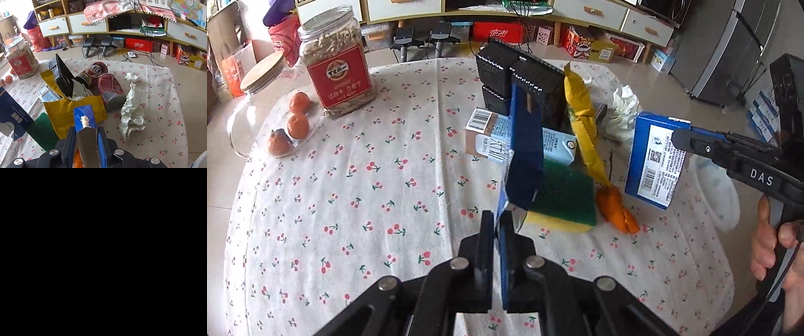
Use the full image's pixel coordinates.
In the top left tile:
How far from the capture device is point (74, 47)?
129.1cm

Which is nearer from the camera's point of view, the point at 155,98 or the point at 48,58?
the point at 155,98

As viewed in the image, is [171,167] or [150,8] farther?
[150,8]

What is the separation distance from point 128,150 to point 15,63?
0.441m

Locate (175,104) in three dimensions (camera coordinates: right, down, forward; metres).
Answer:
(0.189, 0.046, 0.265)

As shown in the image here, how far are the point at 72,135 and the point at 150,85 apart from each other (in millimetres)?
269

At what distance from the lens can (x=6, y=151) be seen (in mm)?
175

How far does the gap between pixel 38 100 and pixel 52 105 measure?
6.28 inches

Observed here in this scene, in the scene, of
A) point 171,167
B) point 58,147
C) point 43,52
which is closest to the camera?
point 58,147

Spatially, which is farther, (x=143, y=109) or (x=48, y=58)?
(x=48, y=58)

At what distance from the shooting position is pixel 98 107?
223 millimetres

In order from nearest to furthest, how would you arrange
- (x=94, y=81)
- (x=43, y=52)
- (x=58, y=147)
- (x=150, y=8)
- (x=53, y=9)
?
1. (x=58, y=147)
2. (x=94, y=81)
3. (x=150, y=8)
4. (x=53, y=9)
5. (x=43, y=52)

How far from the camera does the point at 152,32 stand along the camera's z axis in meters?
0.892

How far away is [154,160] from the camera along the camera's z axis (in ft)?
0.209

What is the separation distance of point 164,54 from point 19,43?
1189mm

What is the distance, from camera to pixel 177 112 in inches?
9.73

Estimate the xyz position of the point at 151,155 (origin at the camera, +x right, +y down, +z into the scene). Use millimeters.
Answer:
(93, 126, 178)

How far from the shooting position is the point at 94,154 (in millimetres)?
109

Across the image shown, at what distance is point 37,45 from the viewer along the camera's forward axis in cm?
130.8

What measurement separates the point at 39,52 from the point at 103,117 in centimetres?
152.1

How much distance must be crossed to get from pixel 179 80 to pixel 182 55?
10.93 inches

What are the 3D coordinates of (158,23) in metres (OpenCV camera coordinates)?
(0.521, -0.564, 0.906)

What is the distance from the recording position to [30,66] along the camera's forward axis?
0.369 meters
